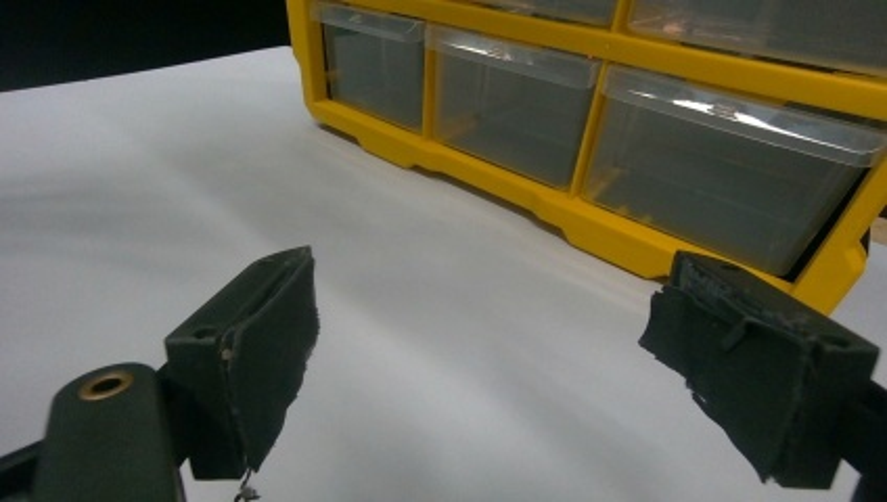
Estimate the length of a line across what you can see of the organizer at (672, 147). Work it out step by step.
True size ≈ 38.5 cm
Edge pixels: (291, 24), (876, 211)
Size in the image = sqrt((876 - 291)^2 + (211 - 24)^2) = 614 px
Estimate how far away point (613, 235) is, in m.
0.261
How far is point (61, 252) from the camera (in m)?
0.258
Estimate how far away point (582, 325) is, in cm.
22.9
